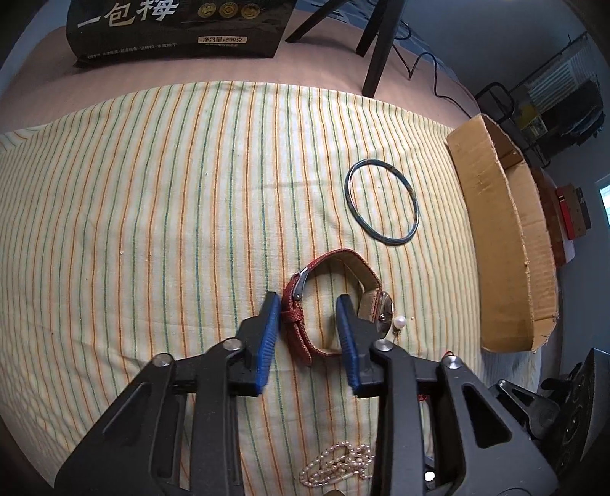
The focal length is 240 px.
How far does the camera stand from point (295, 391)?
0.110 metres

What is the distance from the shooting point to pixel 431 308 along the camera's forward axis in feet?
0.517

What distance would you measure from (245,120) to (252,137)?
1.8 cm

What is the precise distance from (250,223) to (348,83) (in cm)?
19.9

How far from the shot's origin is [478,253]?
0.193 meters

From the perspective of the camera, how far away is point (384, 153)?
186 mm

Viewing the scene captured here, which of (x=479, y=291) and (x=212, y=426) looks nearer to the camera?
(x=212, y=426)

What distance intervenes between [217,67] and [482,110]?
237.6cm

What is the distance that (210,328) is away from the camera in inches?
4.19

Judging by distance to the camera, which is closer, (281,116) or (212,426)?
(212,426)

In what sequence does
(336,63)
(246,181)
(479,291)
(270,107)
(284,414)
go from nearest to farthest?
(284,414), (246,181), (270,107), (479,291), (336,63)

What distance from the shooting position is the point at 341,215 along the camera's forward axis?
0.151 m

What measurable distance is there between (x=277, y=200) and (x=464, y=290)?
0.181 metres

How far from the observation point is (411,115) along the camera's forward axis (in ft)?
0.734

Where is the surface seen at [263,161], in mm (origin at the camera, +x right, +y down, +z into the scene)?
(-27, -50, 143)

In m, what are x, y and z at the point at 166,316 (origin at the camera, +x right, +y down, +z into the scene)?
(-0.071, 0.039, 0.100)

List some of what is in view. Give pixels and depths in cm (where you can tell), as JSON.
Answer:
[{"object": "black snack bag", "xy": [178, 27]}, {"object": "pearl earring", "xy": [400, 322], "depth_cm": 14.3}, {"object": "red strap", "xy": [336, 293]}, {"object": "dark bangle", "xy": [381, 202]}]

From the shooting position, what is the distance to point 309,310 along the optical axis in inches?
4.98
